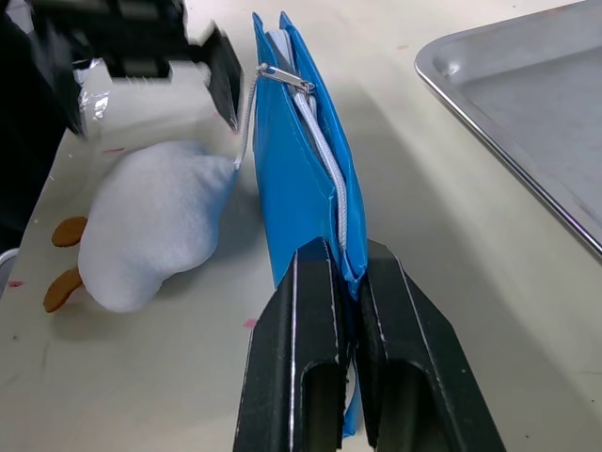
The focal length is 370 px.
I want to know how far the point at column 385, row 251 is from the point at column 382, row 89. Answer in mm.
215 mm

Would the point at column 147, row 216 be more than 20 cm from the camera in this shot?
no

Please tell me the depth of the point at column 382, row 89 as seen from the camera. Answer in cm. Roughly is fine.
27 cm

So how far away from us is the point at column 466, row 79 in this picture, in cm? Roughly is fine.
26 cm

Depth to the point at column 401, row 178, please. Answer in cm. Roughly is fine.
20 cm

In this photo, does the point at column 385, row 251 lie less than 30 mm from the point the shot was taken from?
no

